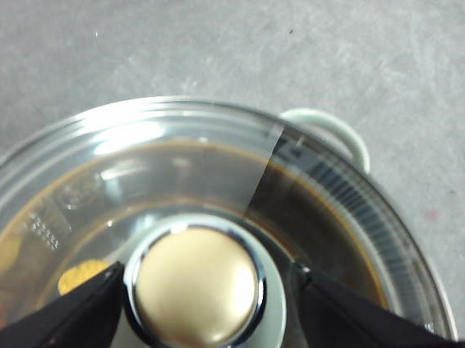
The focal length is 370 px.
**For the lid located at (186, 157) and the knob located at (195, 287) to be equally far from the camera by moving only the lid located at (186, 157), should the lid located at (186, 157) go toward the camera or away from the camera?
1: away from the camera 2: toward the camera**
2

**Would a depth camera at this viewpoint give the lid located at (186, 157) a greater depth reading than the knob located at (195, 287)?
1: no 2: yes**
2

